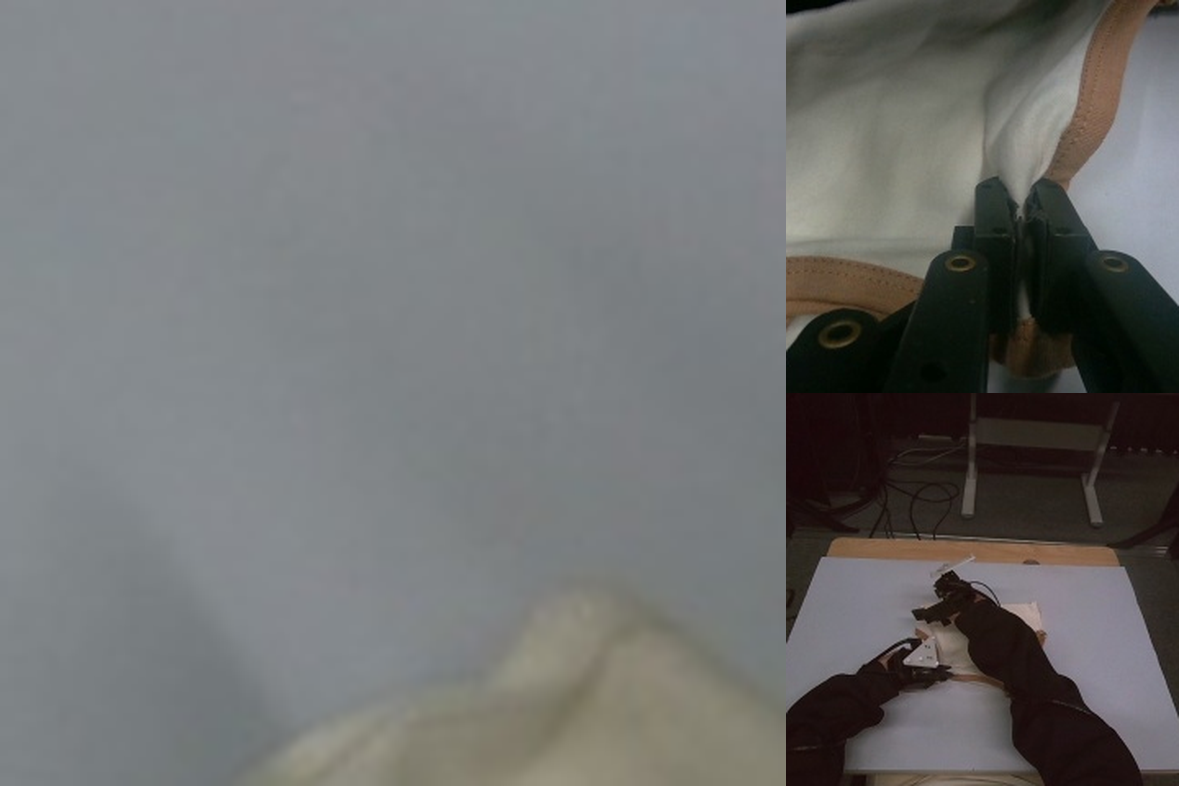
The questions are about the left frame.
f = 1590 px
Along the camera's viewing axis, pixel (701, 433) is 174 mm out.
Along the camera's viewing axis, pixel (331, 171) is 202 mm out.
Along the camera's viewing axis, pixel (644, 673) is 158 mm out.
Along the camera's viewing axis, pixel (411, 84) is 210 mm out.
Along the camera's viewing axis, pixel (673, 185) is 196 mm out.
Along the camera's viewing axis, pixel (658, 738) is 153 mm out.
